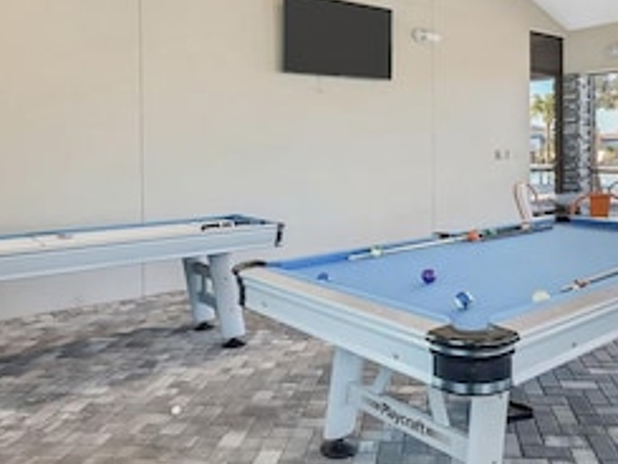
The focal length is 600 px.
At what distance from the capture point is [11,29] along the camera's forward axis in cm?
426

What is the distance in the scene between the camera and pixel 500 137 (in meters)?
7.12

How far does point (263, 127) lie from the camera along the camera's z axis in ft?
17.6

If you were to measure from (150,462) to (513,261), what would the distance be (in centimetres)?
177

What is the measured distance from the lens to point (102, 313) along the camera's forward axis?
472 cm

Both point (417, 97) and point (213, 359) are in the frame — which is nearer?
point (213, 359)

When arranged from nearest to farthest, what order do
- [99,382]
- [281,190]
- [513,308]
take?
[513,308]
[99,382]
[281,190]

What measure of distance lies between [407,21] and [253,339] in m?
3.85

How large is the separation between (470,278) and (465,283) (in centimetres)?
9

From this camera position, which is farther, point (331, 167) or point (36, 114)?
point (331, 167)

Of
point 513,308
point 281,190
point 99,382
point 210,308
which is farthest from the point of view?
point 281,190

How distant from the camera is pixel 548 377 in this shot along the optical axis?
3.29 meters

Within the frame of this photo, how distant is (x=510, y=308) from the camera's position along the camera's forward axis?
1.94 meters

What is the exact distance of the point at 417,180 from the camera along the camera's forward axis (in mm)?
6459

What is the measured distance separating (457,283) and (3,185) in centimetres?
337

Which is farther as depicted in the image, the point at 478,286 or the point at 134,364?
the point at 134,364

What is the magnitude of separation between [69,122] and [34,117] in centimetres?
22

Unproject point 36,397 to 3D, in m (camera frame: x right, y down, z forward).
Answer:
(-1.32, 0.79, 3.37)

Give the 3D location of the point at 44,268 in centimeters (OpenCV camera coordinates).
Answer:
(-135, 15, 341)

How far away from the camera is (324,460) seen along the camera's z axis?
2589 mm

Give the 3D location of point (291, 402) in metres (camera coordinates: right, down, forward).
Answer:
(-0.05, 0.81, 3.16)

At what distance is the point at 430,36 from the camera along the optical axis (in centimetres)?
626

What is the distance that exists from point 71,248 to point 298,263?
1453 millimetres
